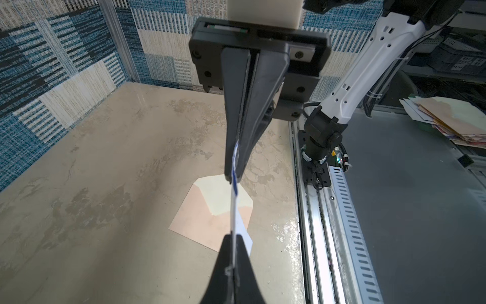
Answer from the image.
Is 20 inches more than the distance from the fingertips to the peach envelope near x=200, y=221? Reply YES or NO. YES
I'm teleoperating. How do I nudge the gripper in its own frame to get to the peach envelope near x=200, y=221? left: 2.7 inches; down: 8.8 inches; forward: 8.3 inches
